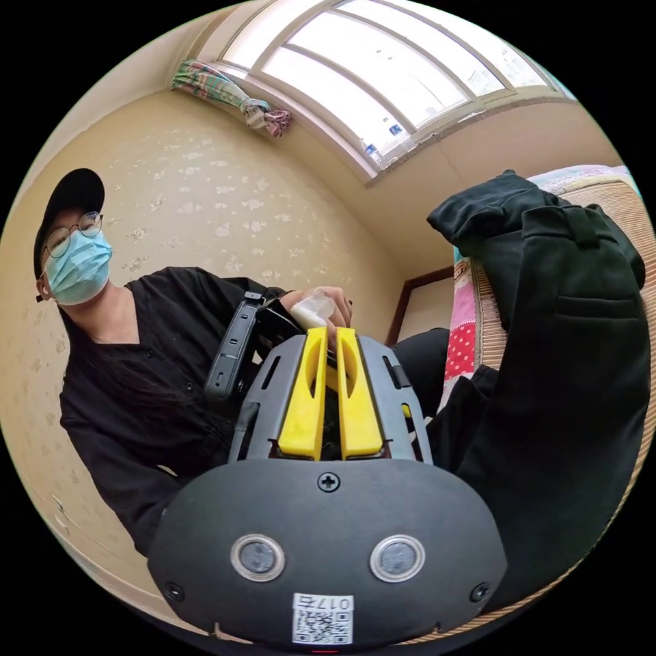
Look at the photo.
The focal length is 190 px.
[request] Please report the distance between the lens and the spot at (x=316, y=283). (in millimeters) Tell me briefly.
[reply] It's about 1109 millimeters away.
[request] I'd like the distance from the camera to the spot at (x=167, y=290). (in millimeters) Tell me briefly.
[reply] Maybe 320 millimeters.
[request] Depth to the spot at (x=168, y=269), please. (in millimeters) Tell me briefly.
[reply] 334 millimeters from the camera.
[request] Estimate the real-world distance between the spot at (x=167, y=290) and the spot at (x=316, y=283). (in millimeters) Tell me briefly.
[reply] approx 859 millimeters
